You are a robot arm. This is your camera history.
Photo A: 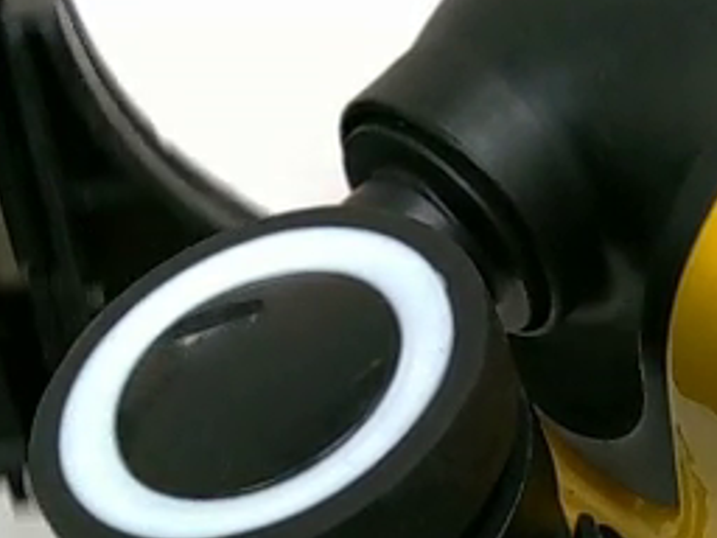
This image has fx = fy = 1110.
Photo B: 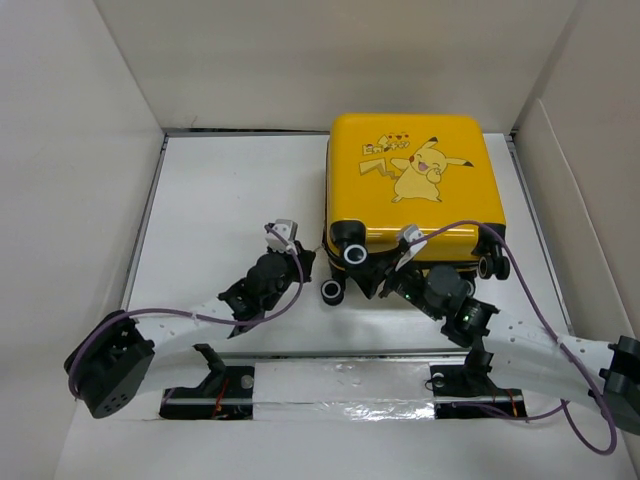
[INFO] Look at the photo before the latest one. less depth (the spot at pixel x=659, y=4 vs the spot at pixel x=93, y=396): the spot at pixel x=93, y=396
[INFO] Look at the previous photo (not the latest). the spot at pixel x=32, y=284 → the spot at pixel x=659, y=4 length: 13 cm
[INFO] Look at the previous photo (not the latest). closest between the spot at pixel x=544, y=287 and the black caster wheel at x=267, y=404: the black caster wheel at x=267, y=404
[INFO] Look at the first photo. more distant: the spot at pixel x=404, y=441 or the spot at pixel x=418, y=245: the spot at pixel x=418, y=245
